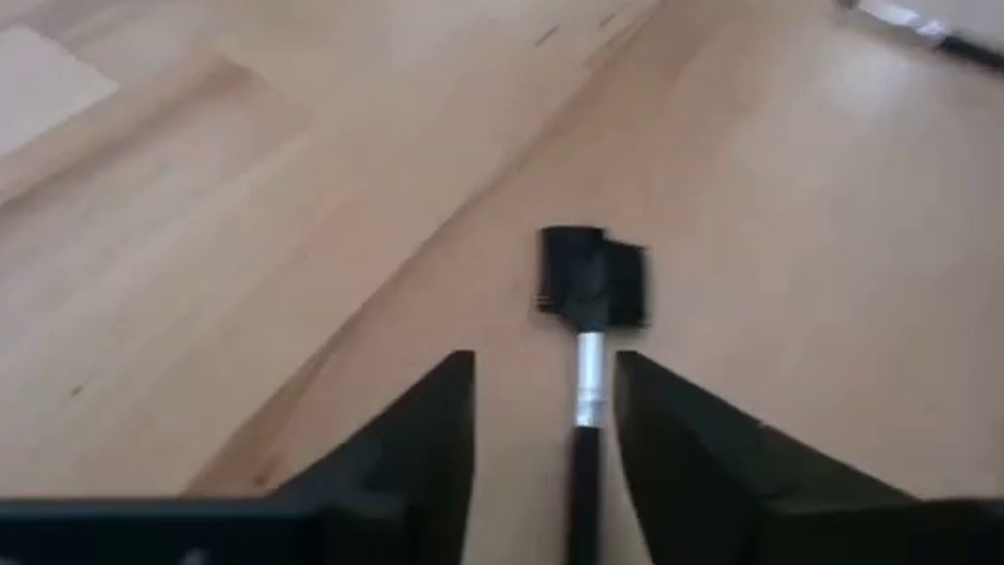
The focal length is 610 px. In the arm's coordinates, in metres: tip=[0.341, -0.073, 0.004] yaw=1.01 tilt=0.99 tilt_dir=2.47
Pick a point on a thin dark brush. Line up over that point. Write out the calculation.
Thin dark brush: at (582, 425)
Going straight down, the gripper lands at: (533, 412)
Offset right in the image ≈ 0.009 m
Offset up in the image ≈ -0.003 m
Image right, in the arm's axes = (cos(yaw), sin(yaw)) = (cos(1.01), sin(1.01)) = (0.532, 0.847)
Image up, in the arm's axes = (-sin(yaw), cos(yaw)) = (-0.847, 0.532)
Move = offset right × image right + offset up × image up = 0.009 × (0.532, 0.847) + (-0.003) × (-0.847, 0.532) = (0.007, 0.006) m
New position = tip + move = (0.341, -0.073) + (0.007, 0.006) = (0.348, -0.067) m
Length of the move = √(0.007² + 0.006²) = 0.009 m
Already lined up (within 0.02 m)? 0.009 < 0.02, so yes
